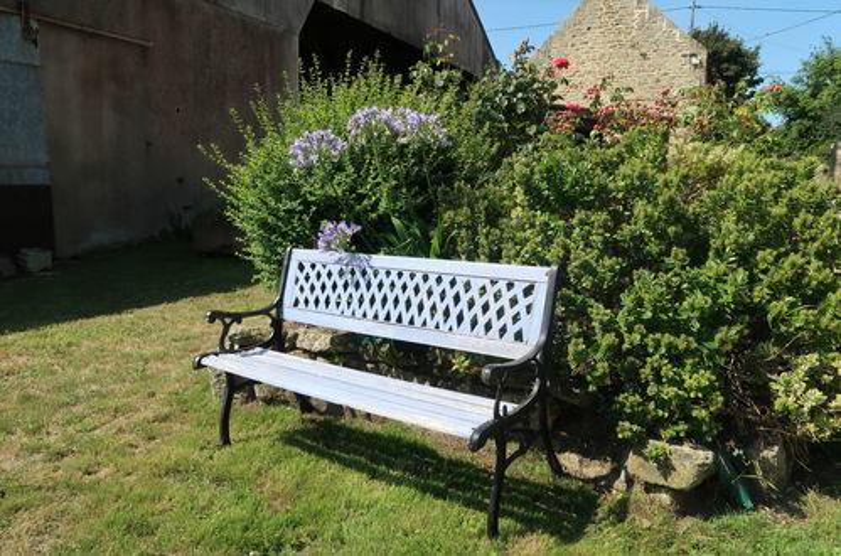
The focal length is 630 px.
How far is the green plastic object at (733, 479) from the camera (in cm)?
268.8
